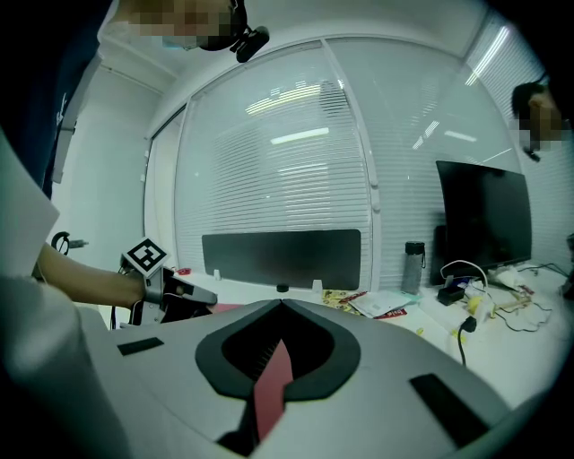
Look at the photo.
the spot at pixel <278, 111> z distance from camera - 57 cm
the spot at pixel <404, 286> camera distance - 39 cm
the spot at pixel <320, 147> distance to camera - 52 cm
